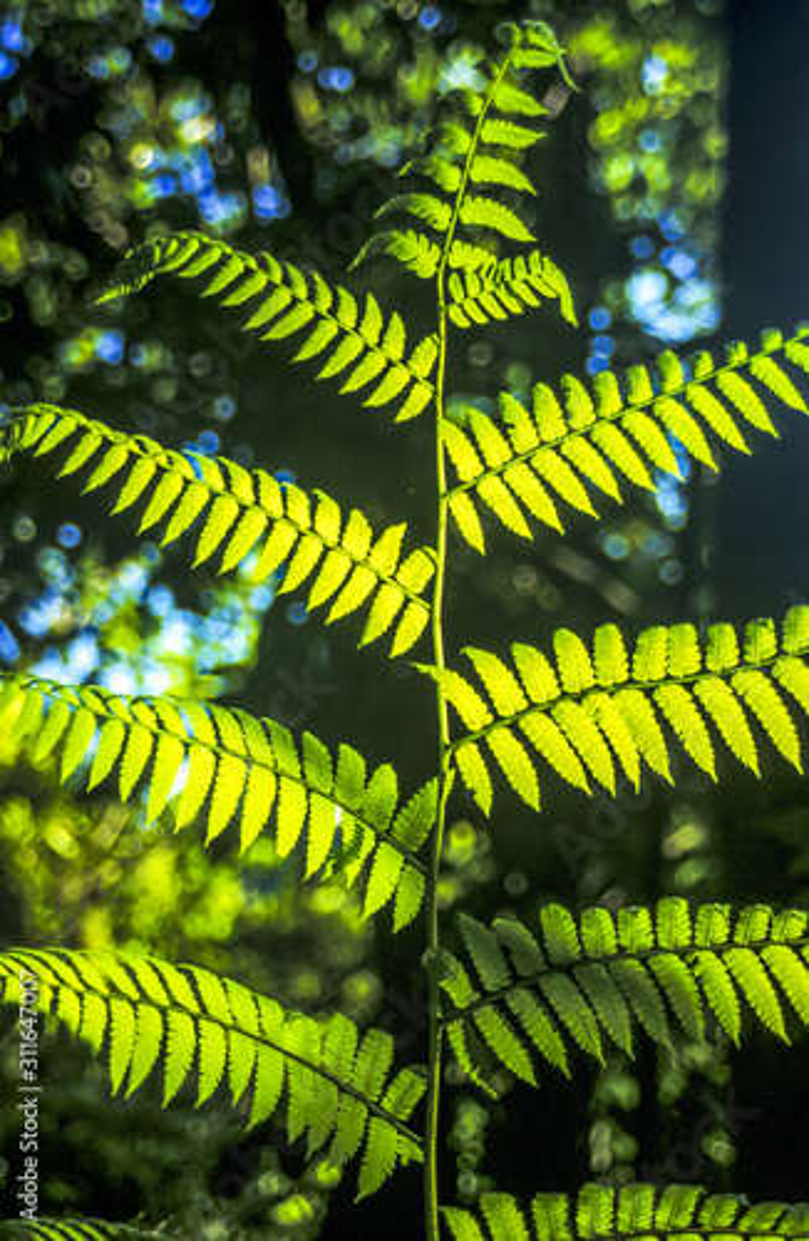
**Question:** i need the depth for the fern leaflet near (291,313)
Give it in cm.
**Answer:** Its depth is about 33.9 cm.

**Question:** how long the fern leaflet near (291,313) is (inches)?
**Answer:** Roughly 3.9 in at its longest.

